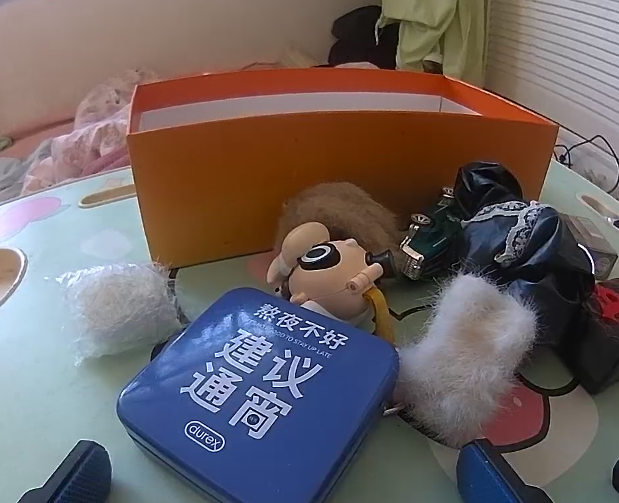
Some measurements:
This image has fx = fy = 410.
Operator: Is the distance from the camera to the point at (213, 135) smaller than the distance from the camera to the blue tin at pixel (261, 407)? Write 1 for yes and 0 for no.
Robot: 0
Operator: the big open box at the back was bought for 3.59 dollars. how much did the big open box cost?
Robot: the big open box cost 3.59 dollars.
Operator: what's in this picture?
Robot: a tabletop with a mix of small items on it, including a flat tin, some fluffy bits, a toy figure and a toy car, in front of a big open box.
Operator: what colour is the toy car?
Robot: dark green
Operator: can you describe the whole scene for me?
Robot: a pale table with printed shapes holds a jumble of toys, furry pieces and a tin with chinese writing, with an open box standing behind them. to the right there's a shiny bundle with lace trim next to a toy car. behind the table you can see some rumpled bedding, hanging cloth and window blinds.
Operator: Is the point at (543, 329) out past 200 millimetres from the camera? Write 1 for yes and 0 for no.
Robot: 0
